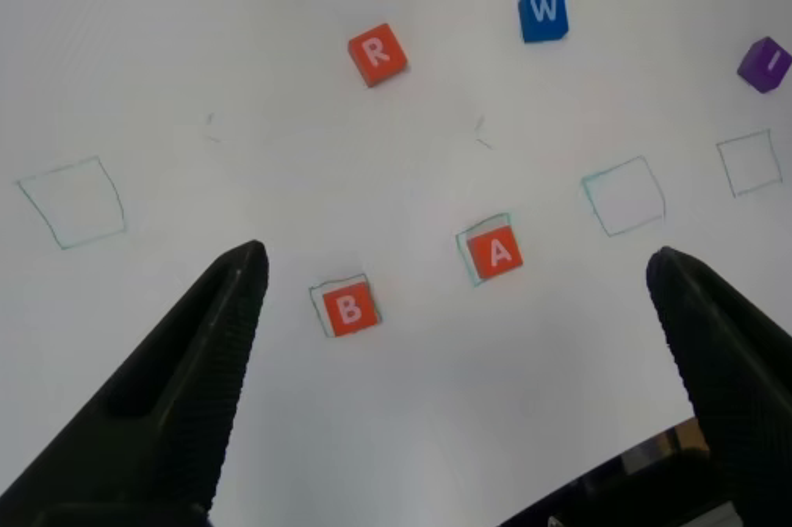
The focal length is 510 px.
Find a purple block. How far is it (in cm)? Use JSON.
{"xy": [766, 63], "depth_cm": 39.3}
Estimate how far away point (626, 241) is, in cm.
38.9
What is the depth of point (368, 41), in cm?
33.4
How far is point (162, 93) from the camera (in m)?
0.33
